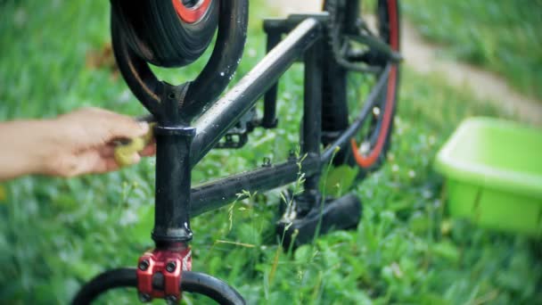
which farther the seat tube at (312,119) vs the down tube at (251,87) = the seat tube
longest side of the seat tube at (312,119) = 9.5 inches
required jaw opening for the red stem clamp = 2.2 inches
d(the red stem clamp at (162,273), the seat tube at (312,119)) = 16.0 inches
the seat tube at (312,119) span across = 1.0 inches
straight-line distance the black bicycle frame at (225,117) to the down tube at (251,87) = 2.6 inches
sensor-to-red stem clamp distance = 39.1 inches
